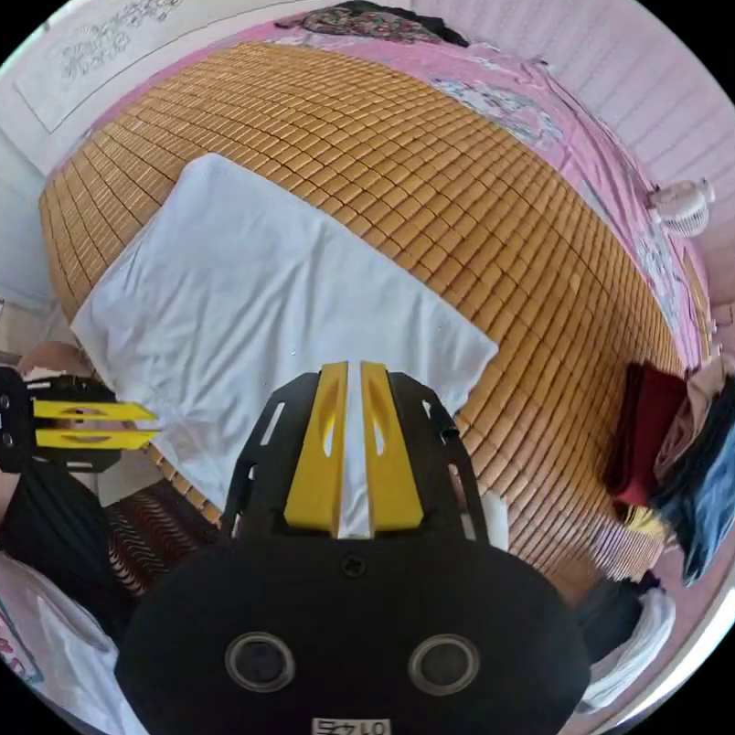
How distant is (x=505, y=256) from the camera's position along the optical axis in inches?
13.99

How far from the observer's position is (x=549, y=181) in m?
0.397

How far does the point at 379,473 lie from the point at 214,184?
0.461m

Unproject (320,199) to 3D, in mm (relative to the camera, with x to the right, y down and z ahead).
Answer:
(-68, -249, 329)

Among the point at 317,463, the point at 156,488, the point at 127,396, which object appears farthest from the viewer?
the point at 156,488

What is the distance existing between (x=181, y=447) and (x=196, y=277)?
0.733 feet

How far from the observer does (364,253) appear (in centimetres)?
31.8

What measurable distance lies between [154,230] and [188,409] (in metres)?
0.286

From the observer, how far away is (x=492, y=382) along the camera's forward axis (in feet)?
1.075

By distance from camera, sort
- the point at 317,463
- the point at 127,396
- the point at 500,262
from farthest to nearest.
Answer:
the point at 500,262 > the point at 127,396 > the point at 317,463

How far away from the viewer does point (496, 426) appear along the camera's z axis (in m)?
0.318

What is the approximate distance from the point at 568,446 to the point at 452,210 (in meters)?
0.422

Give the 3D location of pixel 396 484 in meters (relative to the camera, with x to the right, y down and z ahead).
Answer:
(0.008, 0.033, 0.068)

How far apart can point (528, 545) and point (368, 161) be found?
26.72 inches

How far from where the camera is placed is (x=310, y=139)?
0.338 metres

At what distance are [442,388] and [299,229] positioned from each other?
28.0cm

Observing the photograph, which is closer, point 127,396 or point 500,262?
point 127,396

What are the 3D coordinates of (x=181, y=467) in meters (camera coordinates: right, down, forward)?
(-0.237, 0.129, 0.261)

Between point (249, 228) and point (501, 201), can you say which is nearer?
point (249, 228)

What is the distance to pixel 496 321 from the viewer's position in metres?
0.342

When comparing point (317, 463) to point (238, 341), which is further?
point (238, 341)

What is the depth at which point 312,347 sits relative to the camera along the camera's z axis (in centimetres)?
29.3

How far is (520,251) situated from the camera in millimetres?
361
